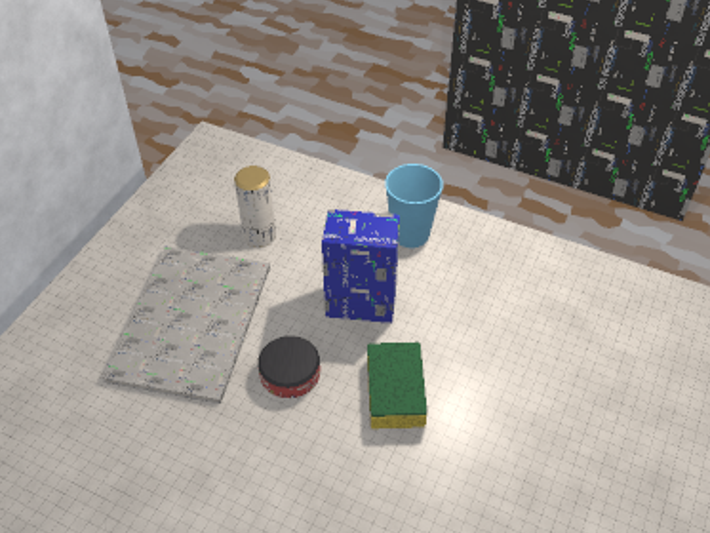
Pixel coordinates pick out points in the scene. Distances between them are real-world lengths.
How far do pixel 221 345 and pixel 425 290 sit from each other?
1.037 feet

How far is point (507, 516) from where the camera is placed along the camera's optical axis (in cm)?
104.9

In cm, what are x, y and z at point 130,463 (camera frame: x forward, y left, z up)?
(109.7, 29.1, -25.5)

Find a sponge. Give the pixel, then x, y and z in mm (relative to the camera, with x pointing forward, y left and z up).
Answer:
(396,385), at (1128, -55, -158)

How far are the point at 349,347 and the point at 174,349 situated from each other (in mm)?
249

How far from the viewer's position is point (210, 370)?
3.861 feet

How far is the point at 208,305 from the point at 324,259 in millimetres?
213

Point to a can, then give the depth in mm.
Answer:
[256, 206], 1266 mm

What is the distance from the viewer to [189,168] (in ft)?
4.798

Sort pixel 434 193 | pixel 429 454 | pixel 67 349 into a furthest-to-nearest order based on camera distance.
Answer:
pixel 434 193, pixel 67 349, pixel 429 454

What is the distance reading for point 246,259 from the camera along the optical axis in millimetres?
1309

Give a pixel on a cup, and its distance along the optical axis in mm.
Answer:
(414,189), 1331 mm

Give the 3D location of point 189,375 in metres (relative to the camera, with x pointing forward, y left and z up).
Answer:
(1.171, 0.229, -0.151)

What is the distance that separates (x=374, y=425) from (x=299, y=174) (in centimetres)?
51.1

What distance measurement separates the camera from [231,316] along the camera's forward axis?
1237mm

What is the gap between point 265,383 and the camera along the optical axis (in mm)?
1152

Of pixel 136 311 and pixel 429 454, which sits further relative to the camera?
pixel 136 311

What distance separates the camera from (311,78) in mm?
2819

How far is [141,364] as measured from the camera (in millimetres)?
1184

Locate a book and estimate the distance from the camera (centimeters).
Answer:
(189,324), 122.9 centimeters

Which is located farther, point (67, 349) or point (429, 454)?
point (67, 349)
